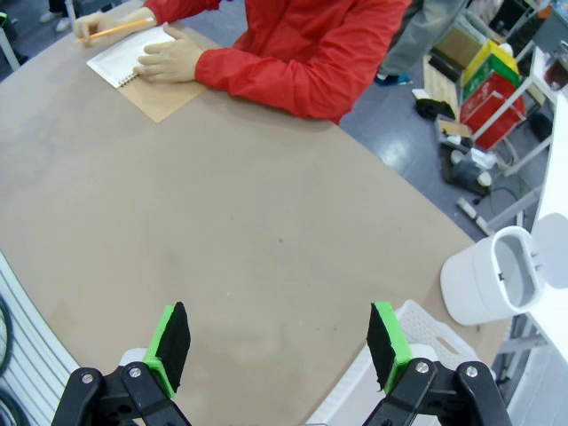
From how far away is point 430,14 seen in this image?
1415mm

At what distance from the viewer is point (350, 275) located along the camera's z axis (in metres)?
0.48

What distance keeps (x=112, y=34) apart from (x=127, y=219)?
41.7 centimetres

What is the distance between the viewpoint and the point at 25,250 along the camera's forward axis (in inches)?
15.66

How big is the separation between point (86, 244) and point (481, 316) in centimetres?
62.1

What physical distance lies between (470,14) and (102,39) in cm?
307.3

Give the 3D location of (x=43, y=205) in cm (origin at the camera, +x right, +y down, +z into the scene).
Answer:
(-40.4, -2.6, 43.2)

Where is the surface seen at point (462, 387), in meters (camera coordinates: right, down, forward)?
(0.054, 0.051, 0.079)

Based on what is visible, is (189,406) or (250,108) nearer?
(189,406)

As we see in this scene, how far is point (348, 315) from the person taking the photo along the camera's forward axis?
459 mm

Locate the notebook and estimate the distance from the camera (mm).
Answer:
(134, 56), 581 mm

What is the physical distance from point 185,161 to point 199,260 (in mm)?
170

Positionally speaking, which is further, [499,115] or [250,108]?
[499,115]

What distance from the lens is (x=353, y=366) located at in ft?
1.37

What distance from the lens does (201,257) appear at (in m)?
0.45

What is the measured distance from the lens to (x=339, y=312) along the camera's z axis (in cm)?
45.8

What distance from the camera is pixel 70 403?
68 mm

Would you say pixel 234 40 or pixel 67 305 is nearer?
pixel 67 305
